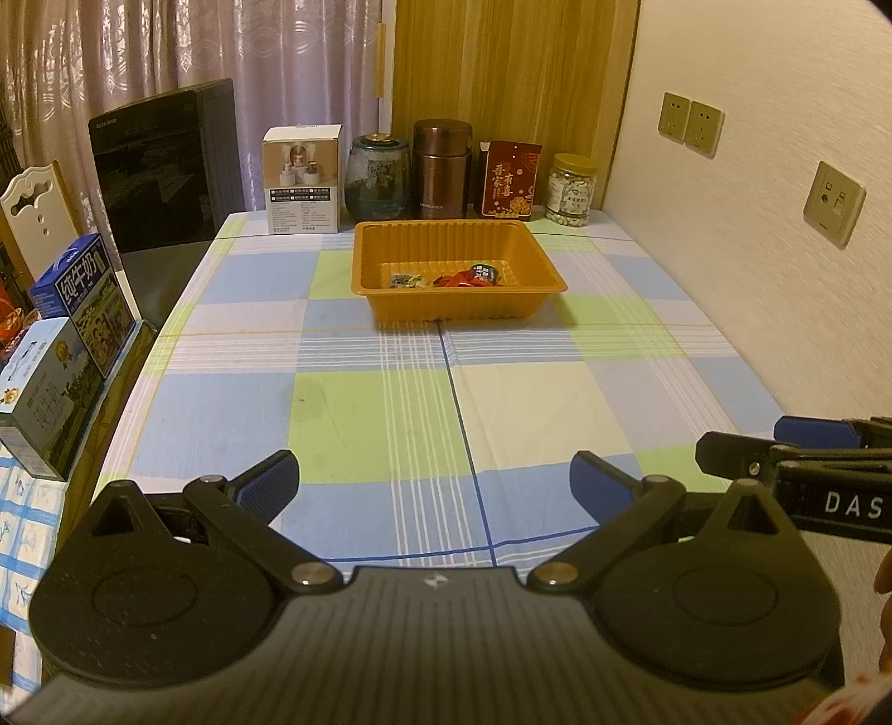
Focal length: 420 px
If the camera pans steadily, which direction, right or left, makes the white box at x=301, y=187 drop out of view soonest? right
If the camera were level and pointing due north, would the white box at x=301, y=187 be toward the west or east? west
